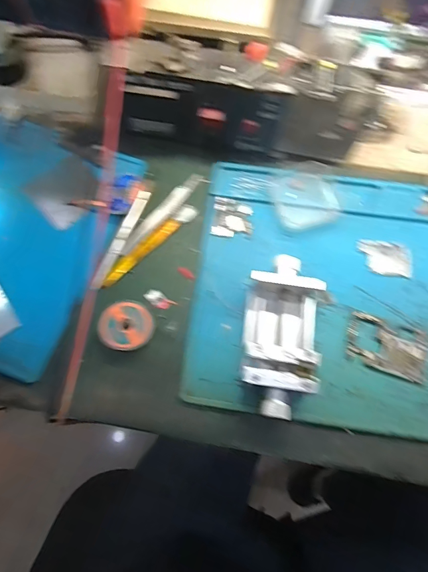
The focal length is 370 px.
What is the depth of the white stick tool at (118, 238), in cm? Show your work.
Edge pixels: (146, 190), (94, 287)
Real span across the view ≈ 10.7 cm
Span in pixels = √((146 - 94)² + (287 - 190)²) = 110 px
Distance from the camera = focal length × real span / span in pixels = 370 × 10.7 / 110 = 36.0 cm
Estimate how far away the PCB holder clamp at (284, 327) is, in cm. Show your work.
Edge pixels: (289, 255), (276, 418)
Real span across the view ≈ 14.0 cm
Span in pixels = √((289 - 276)² + (418 - 255)²) = 164 px
Distance from the camera = focal length × real span / span in pixels = 370 × 14.0 / 164 = 31.6 cm
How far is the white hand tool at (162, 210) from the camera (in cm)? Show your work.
Edge pixels: (121, 254), (200, 175)
Real span across the view ≈ 11.3 cm
Span in pixels = √((200 - 121)² + (254 - 175)²) = 112 px
Distance from the camera = focal length × real span / span in pixels = 370 × 11.3 / 112 = 37.3 cm
